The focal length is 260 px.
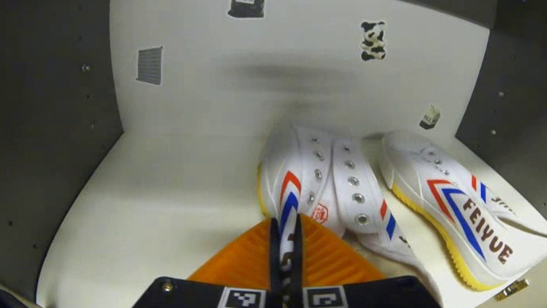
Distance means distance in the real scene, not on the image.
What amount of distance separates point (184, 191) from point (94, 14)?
0.202 meters

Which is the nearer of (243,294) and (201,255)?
(243,294)

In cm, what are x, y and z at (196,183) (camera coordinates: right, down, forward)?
(-6.9, 3.1, 22.1)

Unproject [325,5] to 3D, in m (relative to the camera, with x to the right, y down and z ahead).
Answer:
(0.050, -0.160, 0.204)

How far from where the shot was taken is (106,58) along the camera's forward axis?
20.3cm

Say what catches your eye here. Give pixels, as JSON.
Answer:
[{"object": "white shoe", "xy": [326, 182]}]

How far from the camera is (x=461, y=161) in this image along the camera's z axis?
0.904 feet

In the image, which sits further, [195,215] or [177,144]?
[177,144]

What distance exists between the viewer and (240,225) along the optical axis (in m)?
0.185

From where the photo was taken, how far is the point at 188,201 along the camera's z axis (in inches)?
7.89

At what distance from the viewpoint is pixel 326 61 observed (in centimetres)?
24.4

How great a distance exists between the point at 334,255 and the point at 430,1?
30.0 cm

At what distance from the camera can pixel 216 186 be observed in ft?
0.723

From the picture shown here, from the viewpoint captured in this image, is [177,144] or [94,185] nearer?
[94,185]

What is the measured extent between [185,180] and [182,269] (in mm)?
99

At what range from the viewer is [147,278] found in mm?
132

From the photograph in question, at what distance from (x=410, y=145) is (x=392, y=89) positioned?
0.283 ft

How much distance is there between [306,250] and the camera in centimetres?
11.3
